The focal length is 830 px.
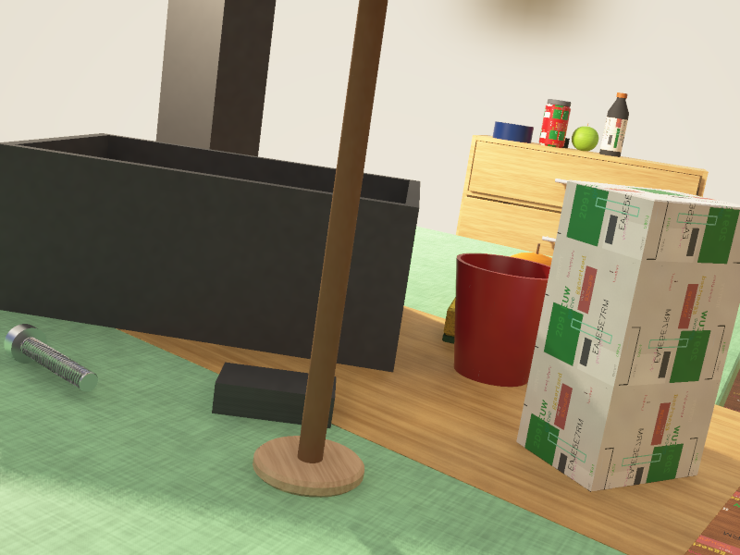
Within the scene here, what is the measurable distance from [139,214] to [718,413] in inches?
17.50

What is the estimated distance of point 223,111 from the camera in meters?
2.177

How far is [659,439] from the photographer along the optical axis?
0.464m

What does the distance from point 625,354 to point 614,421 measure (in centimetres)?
3.8

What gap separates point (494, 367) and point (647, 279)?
18.9 cm

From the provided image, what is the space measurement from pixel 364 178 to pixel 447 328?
6.50 inches

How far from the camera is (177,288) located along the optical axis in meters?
0.593

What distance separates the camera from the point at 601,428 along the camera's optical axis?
44.0 centimetres

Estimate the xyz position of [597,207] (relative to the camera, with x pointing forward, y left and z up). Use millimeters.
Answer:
(446, -122, 38)

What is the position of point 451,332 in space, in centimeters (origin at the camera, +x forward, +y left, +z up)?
(68.8, -6.8, -4.6)

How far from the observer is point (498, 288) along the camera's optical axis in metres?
0.576

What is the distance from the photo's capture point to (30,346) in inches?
19.71

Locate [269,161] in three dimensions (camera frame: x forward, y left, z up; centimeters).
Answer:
(76.1, 9.2, 10.6)

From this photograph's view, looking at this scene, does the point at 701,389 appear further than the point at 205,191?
No

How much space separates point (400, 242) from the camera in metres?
0.576

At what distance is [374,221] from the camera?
1.884 feet

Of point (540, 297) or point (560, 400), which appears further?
point (540, 297)

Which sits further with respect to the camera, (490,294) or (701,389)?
(490,294)

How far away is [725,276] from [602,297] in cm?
7.3

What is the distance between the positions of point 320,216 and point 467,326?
0.132 meters

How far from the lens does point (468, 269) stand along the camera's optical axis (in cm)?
58.8
